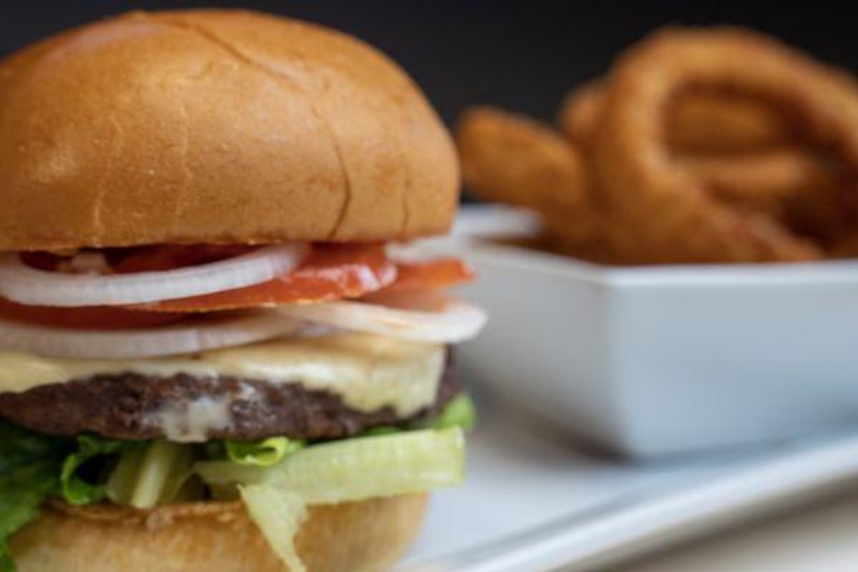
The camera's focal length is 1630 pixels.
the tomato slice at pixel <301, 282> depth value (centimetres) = 30.0
